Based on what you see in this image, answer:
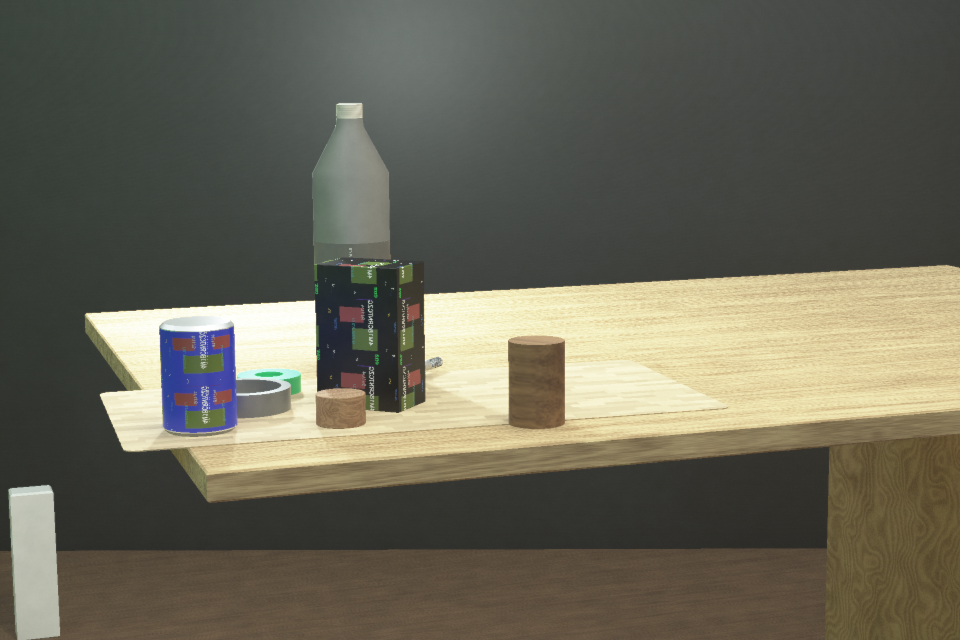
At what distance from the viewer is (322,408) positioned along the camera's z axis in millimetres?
1788

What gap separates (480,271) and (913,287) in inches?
63.69

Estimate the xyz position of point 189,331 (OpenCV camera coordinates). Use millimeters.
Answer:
(-282, 11, 1735)

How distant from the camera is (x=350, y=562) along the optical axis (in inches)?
166.28

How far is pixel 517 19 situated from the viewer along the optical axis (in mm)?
4119

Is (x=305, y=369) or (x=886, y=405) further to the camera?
(x=305, y=369)

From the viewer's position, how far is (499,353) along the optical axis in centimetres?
220.6

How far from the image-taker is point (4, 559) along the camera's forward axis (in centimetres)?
427.2

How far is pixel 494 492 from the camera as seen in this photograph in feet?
14.101

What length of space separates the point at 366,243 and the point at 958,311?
3.062ft

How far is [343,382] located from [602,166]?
236.8 cm

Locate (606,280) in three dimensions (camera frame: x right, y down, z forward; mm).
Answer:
(298, -93, 4212)

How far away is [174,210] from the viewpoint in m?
4.203

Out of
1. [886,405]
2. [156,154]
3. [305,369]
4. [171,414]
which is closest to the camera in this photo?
[171,414]

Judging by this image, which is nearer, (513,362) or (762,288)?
(513,362)

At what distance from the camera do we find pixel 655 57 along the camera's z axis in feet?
13.541

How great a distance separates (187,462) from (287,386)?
19.1 centimetres
